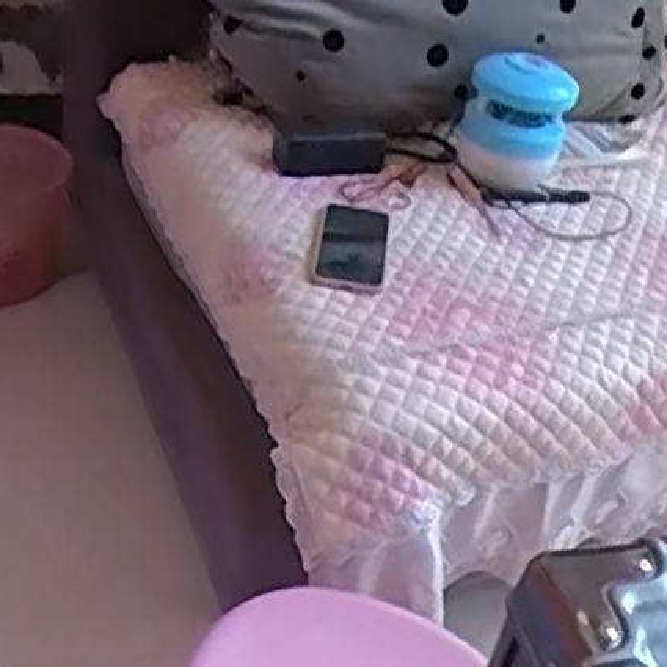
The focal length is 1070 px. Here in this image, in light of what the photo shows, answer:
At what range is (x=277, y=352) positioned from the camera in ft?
3.533

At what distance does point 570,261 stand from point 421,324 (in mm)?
235

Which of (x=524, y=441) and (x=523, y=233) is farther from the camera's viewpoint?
(x=523, y=233)

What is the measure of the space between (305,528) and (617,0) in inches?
32.04

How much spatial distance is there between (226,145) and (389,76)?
0.216m

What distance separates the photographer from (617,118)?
1.454m

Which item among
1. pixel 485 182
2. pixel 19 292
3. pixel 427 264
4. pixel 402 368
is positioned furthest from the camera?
pixel 19 292

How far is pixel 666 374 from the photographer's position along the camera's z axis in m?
1.068

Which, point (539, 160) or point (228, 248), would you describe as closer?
point (228, 248)

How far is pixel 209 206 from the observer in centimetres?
120.6

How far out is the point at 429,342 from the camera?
3.376 feet

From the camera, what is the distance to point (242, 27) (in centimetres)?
124.1

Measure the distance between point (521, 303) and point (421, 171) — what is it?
24.7cm

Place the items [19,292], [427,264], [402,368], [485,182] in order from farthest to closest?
[19,292] > [485,182] > [427,264] > [402,368]

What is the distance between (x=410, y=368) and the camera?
3.275 feet

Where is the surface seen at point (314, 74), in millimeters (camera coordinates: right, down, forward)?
(-22, -306, 1269)

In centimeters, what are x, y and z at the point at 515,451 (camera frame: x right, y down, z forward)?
(17.3, 11.2, 102.6)

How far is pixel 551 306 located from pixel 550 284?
43 mm

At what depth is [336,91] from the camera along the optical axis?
1302 millimetres

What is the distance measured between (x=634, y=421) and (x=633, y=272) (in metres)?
0.192

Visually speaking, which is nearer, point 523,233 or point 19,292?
point 523,233

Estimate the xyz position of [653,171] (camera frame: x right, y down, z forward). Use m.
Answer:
(0.414, -0.209, 1.392)

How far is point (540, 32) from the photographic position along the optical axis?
4.242 feet
